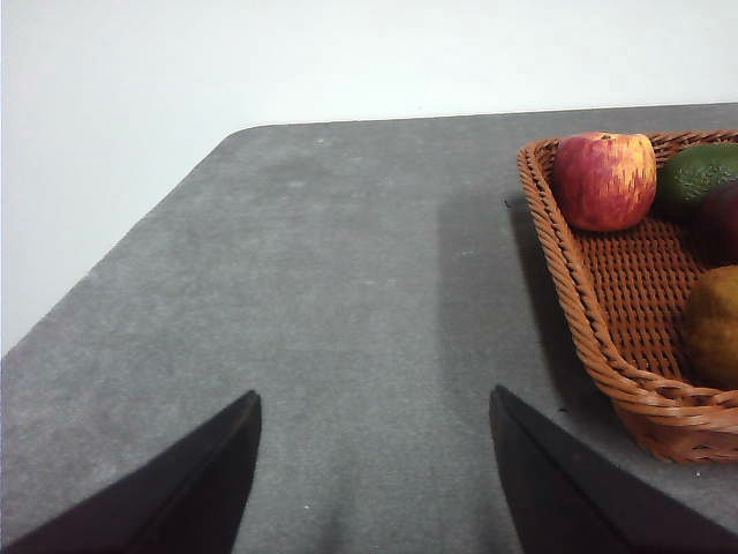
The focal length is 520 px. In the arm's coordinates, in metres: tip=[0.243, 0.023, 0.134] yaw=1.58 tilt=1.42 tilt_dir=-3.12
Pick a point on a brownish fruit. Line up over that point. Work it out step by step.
Brownish fruit: pixel (712, 327)
Going straight down, the gripper lands: below the picture
Offset right in the picture: about 0.150 m
Offset up in the picture: about 0.112 m
Picture right, in the arm's axes = (cos(yaw), sin(yaw)) = (cos(1.58), sin(1.58)) = (-0.009, 1.000)
Picture up, in the arm's axes = (-sin(yaw), cos(yaw)) = (-1.000, -0.009)
Move = offset right * picture right + offset up * picture up = 0.150 * (-0.009, 1.000) + 0.112 * (-1.000, -0.009) = (-0.113, 0.149) m
New position = tip + move = (0.243, 0.023) + (-0.113, 0.149) = (0.130, 0.172) m
Length of the move = sqrt((-0.113)^2 + 0.149^2) = 0.187 m
Lined up before moving (within 0.02 m)? 0.187 >= 0.02, so no
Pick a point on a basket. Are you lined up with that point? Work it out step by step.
Basket: pixel (623, 312)
Going straight down, the gripper lands: below the picture
Offset right in the picture: about 0.136 m
Offset up in the picture: about 0.170 m
Picture right, in the arm's axes = (cos(yaw), sin(yaw)) = (cos(1.58), sin(1.58)) = (-0.009, 1.000)
Picture up, in the arm's axes = (-sin(yaw), cos(yaw)) = (-1.000, -0.009)
Move = offset right * picture right + offset up * picture up = 0.136 * (-0.009, 1.000) + 0.170 * (-1.000, -0.009) = (-0.171, 0.134) m
New position = tip + move = (0.243, 0.023) + (-0.171, 0.134) = (0.072, 0.157) m
Length of the move = sqrt((-0.171)^2 + 0.134^2) = 0.217 m
Lined up (within 0.02 m)? 0.217 >= 0.02, so no
